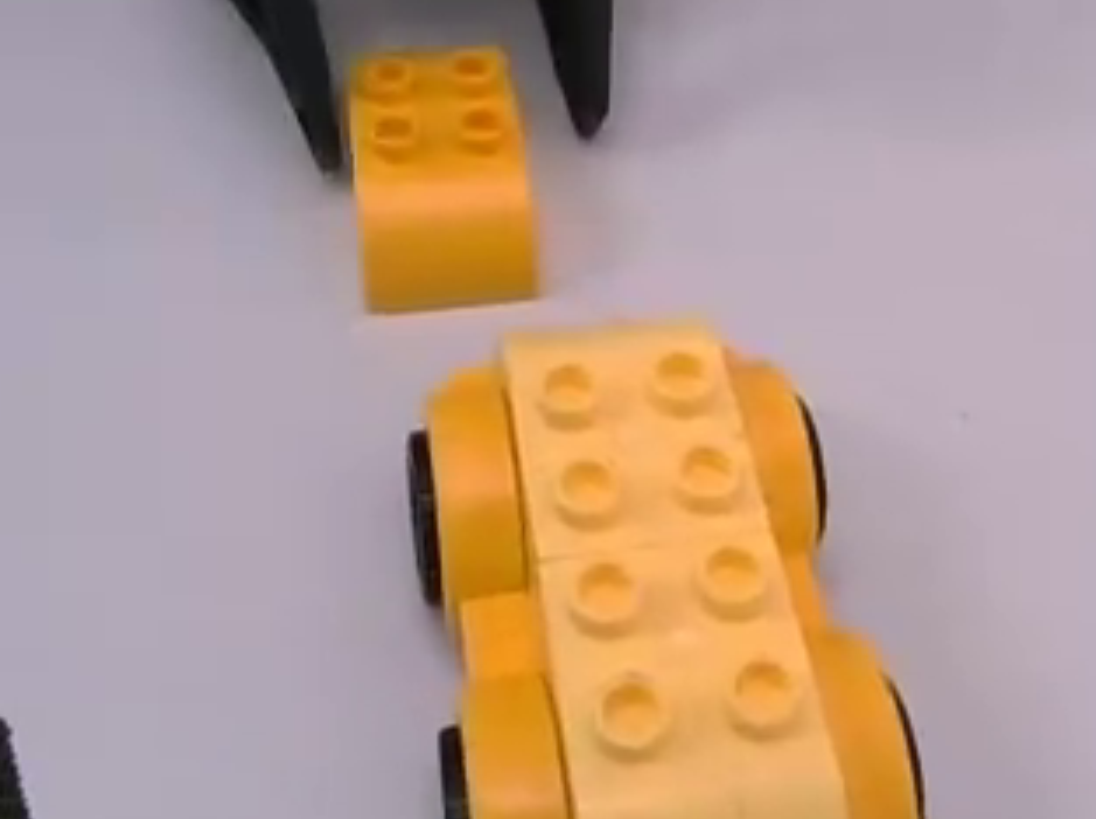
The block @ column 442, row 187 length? 5 centimeters.
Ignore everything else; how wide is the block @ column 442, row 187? 3 centimeters.
